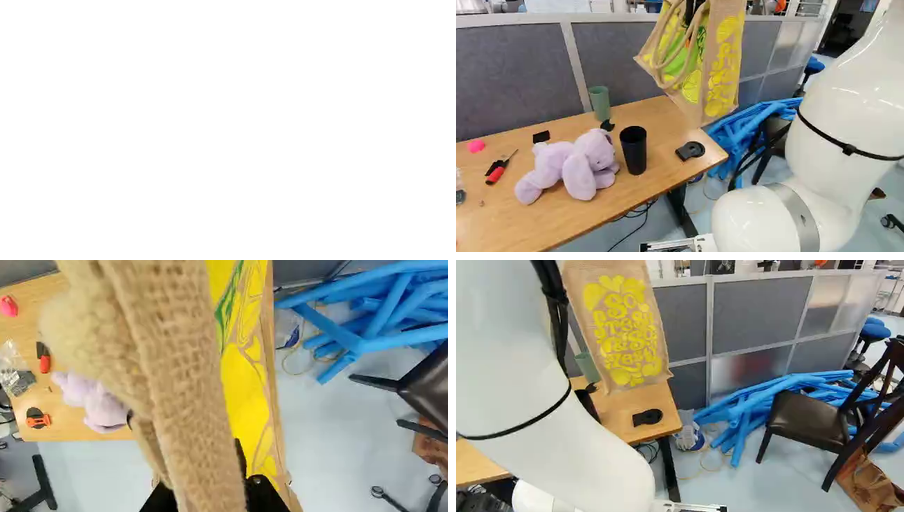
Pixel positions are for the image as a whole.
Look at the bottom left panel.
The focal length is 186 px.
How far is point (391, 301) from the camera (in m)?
0.86
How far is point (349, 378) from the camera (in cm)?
118.5
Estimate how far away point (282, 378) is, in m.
1.26
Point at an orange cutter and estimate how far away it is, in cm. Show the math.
Location: (37, 419)
Edges: (37, 429), (39, 409)
Span in pixels = √((39 − 37)² + (429 − 409)²) = 20 px
True span ≈ 8.6 cm
Depth = focal length × true span ÷ span in pixels = 186 × 8.6 ÷ 20 = 80.0 cm
